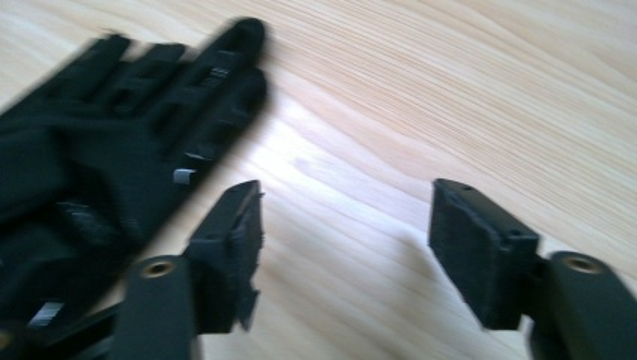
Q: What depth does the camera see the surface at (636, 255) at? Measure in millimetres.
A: 112mm
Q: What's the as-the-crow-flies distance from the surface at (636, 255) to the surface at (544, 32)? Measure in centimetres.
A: 11.9cm
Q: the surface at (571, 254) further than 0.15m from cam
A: no
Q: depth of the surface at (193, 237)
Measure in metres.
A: 0.066m
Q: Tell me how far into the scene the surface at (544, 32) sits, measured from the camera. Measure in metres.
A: 0.170m
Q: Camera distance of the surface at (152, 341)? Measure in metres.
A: 0.048m
